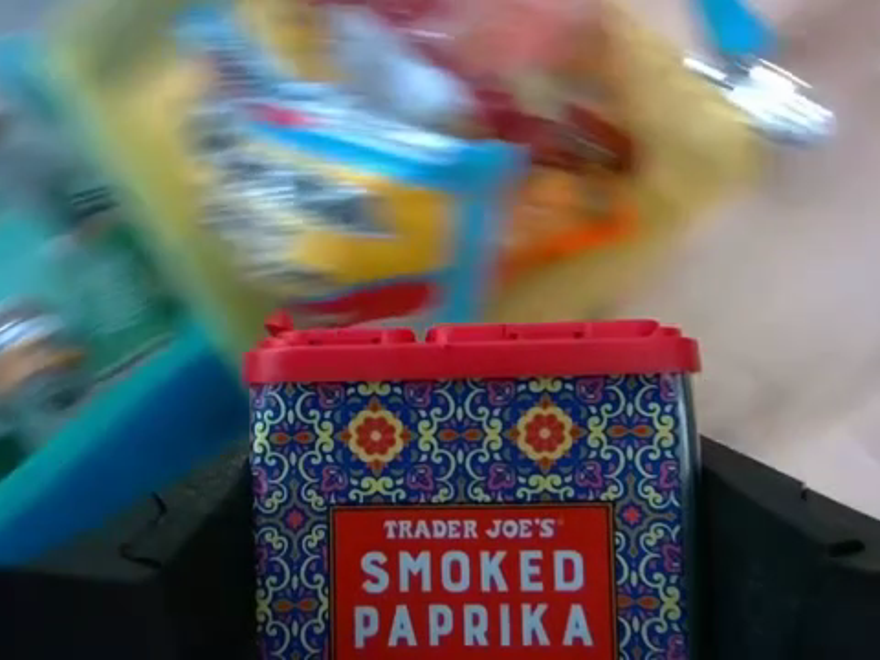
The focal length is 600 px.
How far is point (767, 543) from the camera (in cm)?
6.6
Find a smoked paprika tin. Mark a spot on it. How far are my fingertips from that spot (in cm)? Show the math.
Where the fingertips would meet: at (456, 439), depth ≈ 11.0 cm
Smoked paprika tin: at (470, 484), depth ≈ 7.4 cm
Ahead = object depth − fingertip depth = 7.4 − 11.0 = -3.6 cm
Right of the fingertips ≈ -0.2 cm
Down from the fingertips ≈ -0.1 cm
Straight-line distance = √(ahead² + right² + down²) = √((-3.6)² + (-0.2)² + (-0.1)²) = 3.6 cm
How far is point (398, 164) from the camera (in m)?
0.159
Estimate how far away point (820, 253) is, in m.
0.235
